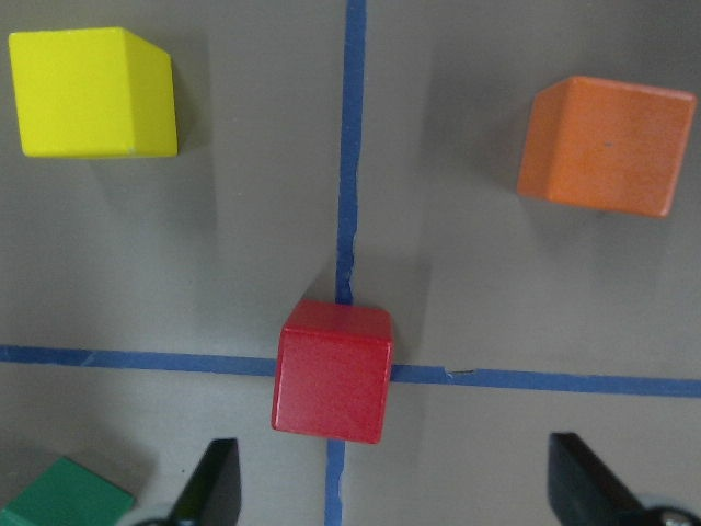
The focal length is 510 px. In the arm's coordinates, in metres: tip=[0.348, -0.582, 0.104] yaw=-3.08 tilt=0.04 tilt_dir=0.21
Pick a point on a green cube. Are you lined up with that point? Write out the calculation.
Green cube: at (69, 495)
Where the gripper would land: (387, 384)
Offset right in the image: about -0.169 m
Offset up in the image: about -0.073 m
Image right, in the arm's axes = (cos(yaw), sin(yaw)) = (cos(-3.08), sin(-3.08)) = (-0.998, -0.062)
Image up, in the arm's axes = (-sin(yaw), cos(yaw)) = (0.062, -0.998)
Move = offset right * image right + offset up * image up = -0.169 * (-0.998, -0.062) + (-0.073) * (0.062, -0.998) = (0.164, 0.083) m
Goal = tip + move = (0.348, -0.582) + (0.164, 0.083) = (0.512, -0.499) m
Distance to move = sqrt(0.164^2 + 0.083^2) = 0.184 m
Lined up (within 0.02 m)? 0.184 >= 0.02, so no
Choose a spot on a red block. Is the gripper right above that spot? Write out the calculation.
Red block: at (334, 356)
Where the gripper would land: (387, 384)
Offset right in the image: about -0.022 m
Offset up in the image: about 0.012 m
Image right, in the arm's axes = (cos(yaw), sin(yaw)) = (cos(-3.08), sin(-3.08)) = (-0.998, -0.062)
Image up, in the arm's axes = (-sin(yaw), cos(yaw)) = (0.062, -0.998)
Move = offset right * image right + offset up * image up = -0.022 * (-0.998, -0.062) + 0.012 * (0.062, -0.998) = (0.023, -0.011) m
Goal = tip + move = (0.348, -0.582) + (0.023, -0.011) = (0.371, -0.593) m
Distance to move = sqrt(0.023^2 + (-0.011)^2) = 0.025 m
Lined up (within 0.02 m)? 0.025 >= 0.02, so no
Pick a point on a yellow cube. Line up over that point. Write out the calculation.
Yellow cube: at (93, 88)
Where the gripper would land: (387, 384)
Offset right in the image: about -0.116 m
Offset up in the image: about 0.125 m
Image right, in the arm's axes = (cos(yaw), sin(yaw)) = (cos(-3.08), sin(-3.08)) = (-0.998, -0.062)
Image up, in the arm's axes = (-sin(yaw), cos(yaw)) = (0.062, -0.998)
Move = offset right * image right + offset up * image up = -0.116 * (-0.998, -0.062) + 0.125 * (0.062, -0.998) = (0.124, -0.118) m
Goal = tip + move = (0.348, -0.582) + (0.124, -0.118) = (0.472, -0.700) m
Distance to move = sqrt(0.124^2 + (-0.118)^2) = 0.171 m
Lined up before the move (within 0.02 m)? 0.171 >= 0.02, so no
